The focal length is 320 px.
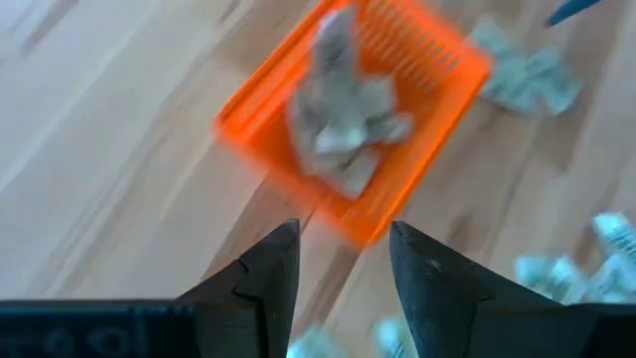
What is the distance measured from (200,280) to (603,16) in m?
0.44

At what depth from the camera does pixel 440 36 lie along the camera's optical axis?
0.22m

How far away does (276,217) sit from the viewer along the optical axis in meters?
0.23

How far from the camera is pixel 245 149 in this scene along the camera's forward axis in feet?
0.58

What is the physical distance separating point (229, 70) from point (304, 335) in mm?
198

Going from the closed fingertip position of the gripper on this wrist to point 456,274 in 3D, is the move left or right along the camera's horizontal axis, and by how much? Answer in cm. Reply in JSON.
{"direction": "right", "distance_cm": 1.9}

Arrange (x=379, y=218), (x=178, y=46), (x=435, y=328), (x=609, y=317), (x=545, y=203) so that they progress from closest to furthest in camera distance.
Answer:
(x=609, y=317) → (x=435, y=328) → (x=379, y=218) → (x=178, y=46) → (x=545, y=203)

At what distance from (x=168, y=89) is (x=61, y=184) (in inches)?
3.69

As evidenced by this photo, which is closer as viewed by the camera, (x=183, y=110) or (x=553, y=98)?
(x=183, y=110)

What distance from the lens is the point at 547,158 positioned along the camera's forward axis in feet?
0.91

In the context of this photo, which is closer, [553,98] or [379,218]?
[379,218]

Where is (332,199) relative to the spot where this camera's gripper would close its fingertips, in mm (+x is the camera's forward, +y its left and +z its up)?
(124, 1, 7)

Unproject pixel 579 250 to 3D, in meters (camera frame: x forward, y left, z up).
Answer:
(0.268, -0.218, -0.057)

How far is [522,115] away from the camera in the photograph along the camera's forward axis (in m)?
0.28

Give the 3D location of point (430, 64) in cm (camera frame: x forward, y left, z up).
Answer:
(23.7, -8.2, 8.8)

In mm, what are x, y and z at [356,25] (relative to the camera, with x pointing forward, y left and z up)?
(247, -28, 121)

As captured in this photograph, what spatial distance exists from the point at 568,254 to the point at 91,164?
0.37 metres

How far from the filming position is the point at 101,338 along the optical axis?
3.6 cm

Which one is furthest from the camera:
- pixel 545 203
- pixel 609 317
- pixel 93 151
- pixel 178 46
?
pixel 545 203

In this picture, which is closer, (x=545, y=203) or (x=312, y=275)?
(x=312, y=275)

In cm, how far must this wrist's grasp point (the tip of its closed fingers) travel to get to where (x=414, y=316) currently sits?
3.3

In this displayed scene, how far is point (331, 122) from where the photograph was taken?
0.23 m

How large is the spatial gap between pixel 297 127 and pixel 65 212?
16.1 centimetres

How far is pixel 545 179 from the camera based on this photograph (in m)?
0.27

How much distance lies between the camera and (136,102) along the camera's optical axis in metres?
0.22

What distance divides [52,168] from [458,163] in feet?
0.96

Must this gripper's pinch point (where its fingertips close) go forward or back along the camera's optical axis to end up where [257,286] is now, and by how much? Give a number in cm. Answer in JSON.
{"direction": "back", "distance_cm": 4.6}
